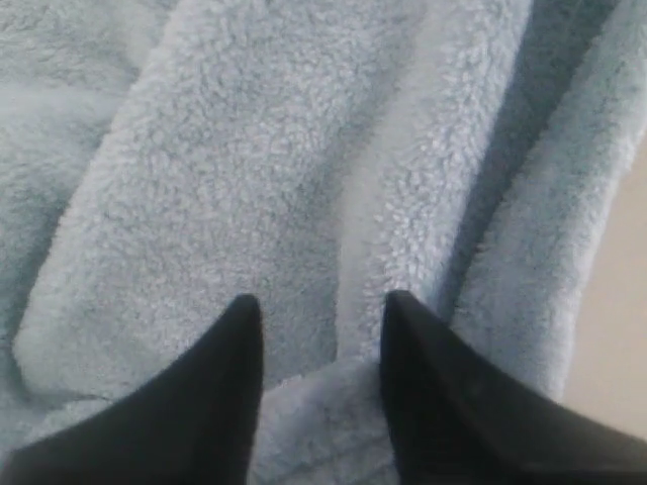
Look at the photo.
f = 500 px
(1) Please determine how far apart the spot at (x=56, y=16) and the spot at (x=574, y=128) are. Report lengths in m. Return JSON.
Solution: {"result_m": 0.145}
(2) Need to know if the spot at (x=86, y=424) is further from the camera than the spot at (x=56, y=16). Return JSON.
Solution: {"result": false}
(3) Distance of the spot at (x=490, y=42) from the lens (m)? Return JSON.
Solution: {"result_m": 0.114}
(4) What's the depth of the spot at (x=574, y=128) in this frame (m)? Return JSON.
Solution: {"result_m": 0.122}
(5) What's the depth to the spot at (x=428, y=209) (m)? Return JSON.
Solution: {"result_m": 0.126}
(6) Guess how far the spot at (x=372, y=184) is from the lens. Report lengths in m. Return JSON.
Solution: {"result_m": 0.134}
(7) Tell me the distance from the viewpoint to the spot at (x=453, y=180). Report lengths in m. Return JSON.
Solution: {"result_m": 0.122}
